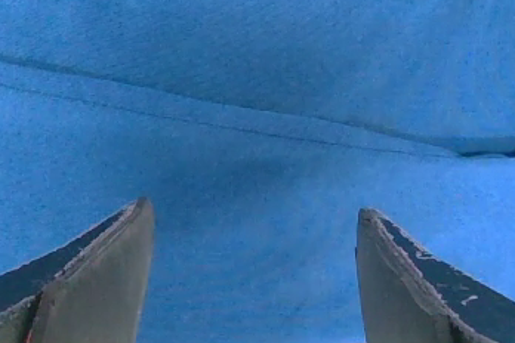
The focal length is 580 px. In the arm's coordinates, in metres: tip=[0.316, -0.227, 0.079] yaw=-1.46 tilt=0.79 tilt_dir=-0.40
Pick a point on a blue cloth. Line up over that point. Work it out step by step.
Blue cloth: pixel (270, 14)
Spot straight below the gripper: (180, 164)
Error right in the picture ≈ 0.033 m
Error up in the picture ≈ 0.053 m
Picture right, in the arm's axes = (cos(yaw), sin(yaw)) = (cos(-1.46), sin(-1.46)) = (0.111, -0.994)
Picture up, in the arm's axes = (-sin(yaw), cos(yaw)) = (0.994, 0.111)
Move = error right × picture right + error up × picture up = 0.033 × (0.111, -0.994) + 0.053 × (0.994, 0.111) = (0.056, -0.027) m
New position = tip + move = (0.316, -0.227) + (0.056, -0.027) = (0.372, -0.254) m
Distance to move = √(0.056² + (-0.027)²) = 0.062 m
Already lined up (within 0.02 m)? 0.062 ≥ 0.02, so no
